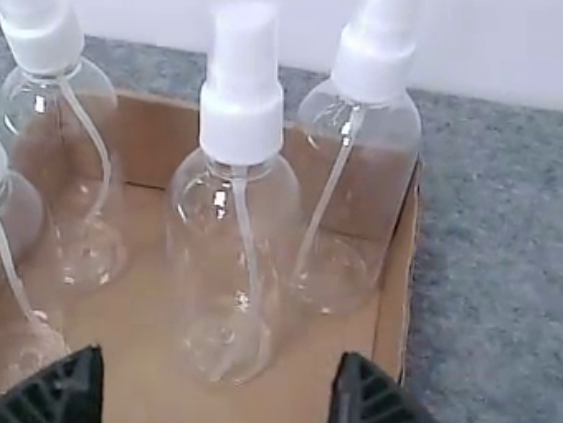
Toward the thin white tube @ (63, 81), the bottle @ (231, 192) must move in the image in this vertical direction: up.
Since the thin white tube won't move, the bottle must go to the left in the image to meet it.
